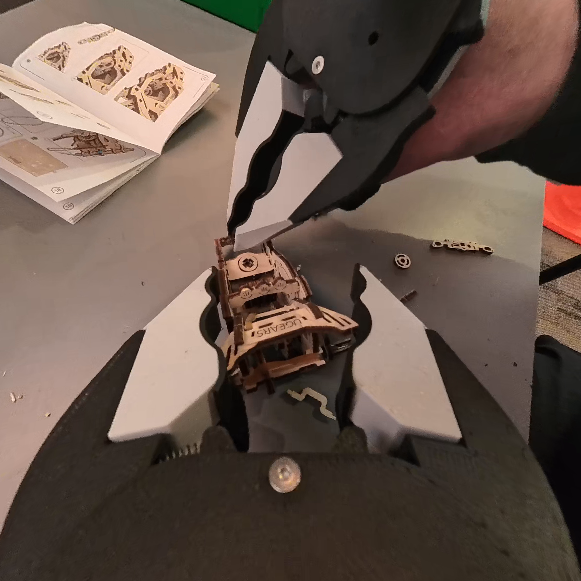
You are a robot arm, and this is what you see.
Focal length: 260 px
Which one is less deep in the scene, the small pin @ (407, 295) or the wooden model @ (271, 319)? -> The wooden model.
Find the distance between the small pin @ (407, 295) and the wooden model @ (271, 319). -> Around 12.7 centimeters.
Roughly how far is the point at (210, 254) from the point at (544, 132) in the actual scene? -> Around 19.5 centimeters.
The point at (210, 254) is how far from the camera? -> Around 18.9 centimeters.
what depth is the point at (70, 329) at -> Around 15.4 centimeters.
